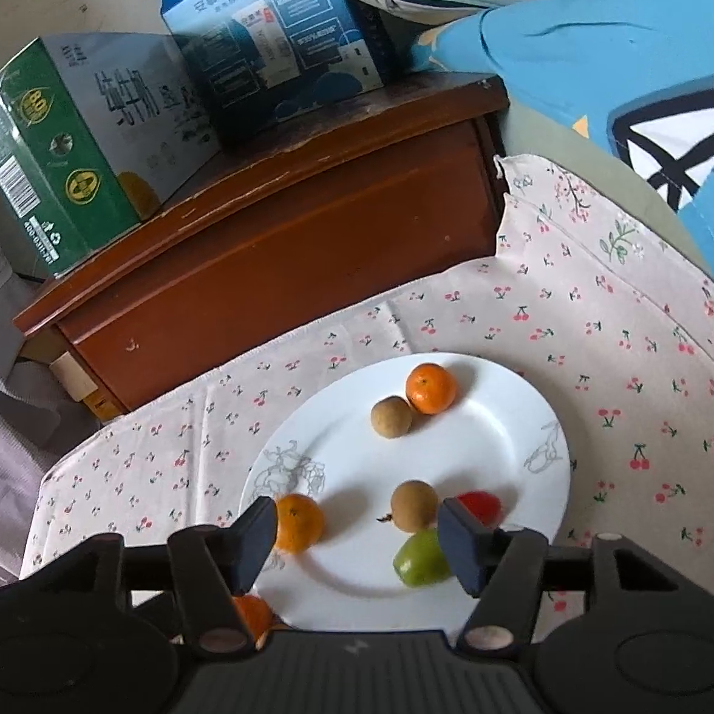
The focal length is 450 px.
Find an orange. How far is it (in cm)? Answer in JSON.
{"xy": [430, 385], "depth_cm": 28.3}
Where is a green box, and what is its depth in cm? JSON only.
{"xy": [89, 128], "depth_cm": 26.1}
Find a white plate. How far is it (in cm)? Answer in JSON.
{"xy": [501, 441], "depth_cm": 26.2}
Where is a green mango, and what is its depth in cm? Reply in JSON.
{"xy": [420, 564], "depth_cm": 20.5}
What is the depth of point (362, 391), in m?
0.330
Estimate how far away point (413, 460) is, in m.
0.279
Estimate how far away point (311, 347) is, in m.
0.408
